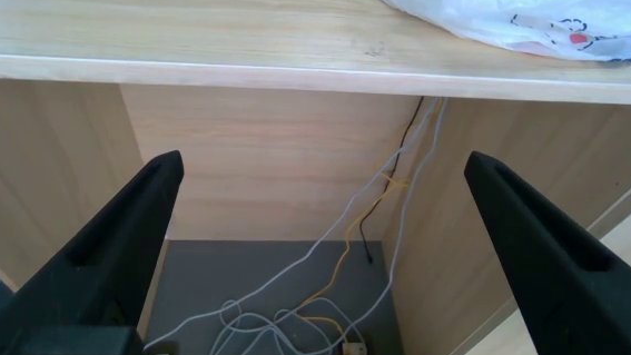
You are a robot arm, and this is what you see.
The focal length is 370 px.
Query: Estimate the distance between the camera and the point at (193, 153). [inches]
Result: 36.7 inches.
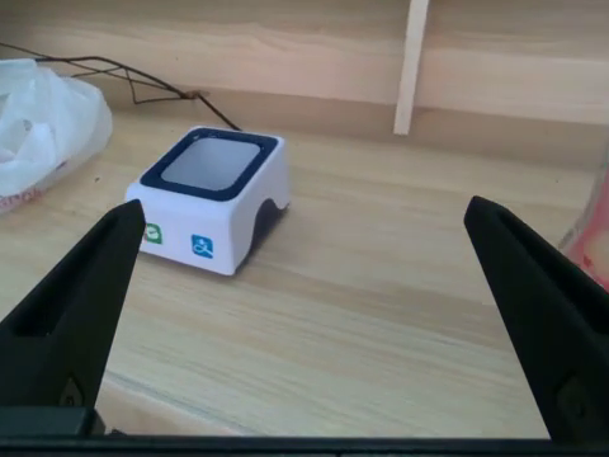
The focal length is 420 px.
Query: Estimate the distance between the camera and the point at (310, 358). [inches]
Result: 9.9 inches.
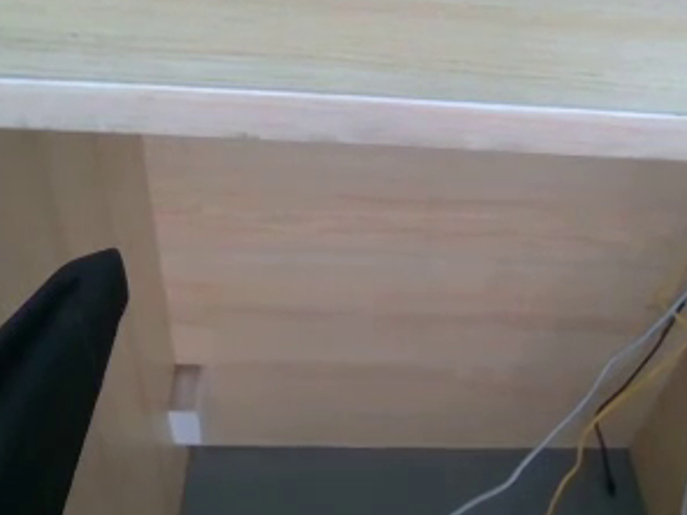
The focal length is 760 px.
Query: Estimate the distance between the camera and the point at (488, 465). [inches]
Result: 46.6 inches.
